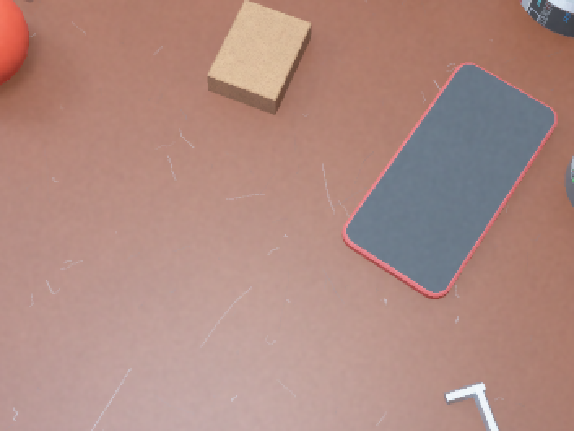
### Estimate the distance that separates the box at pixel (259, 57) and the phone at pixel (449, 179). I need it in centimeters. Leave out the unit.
14.2

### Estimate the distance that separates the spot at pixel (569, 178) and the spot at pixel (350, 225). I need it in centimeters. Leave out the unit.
13.9

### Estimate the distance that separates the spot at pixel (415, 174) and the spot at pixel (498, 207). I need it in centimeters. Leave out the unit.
5.4

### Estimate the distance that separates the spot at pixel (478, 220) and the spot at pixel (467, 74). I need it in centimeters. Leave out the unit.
10.1

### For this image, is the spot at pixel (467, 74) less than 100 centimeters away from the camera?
yes

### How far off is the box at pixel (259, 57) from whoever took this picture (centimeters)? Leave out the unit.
66.6

